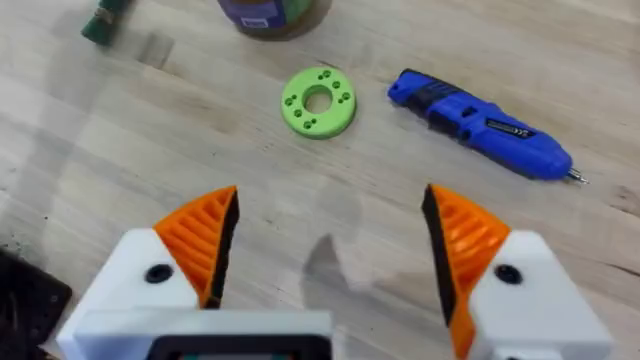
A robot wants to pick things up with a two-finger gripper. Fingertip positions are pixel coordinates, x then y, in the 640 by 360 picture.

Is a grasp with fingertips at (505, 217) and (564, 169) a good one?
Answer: No

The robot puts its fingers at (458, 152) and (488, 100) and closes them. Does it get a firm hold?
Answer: Yes

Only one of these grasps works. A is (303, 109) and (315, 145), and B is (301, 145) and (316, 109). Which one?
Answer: B

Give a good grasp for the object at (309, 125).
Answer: [[320, 105], [361, 94]]

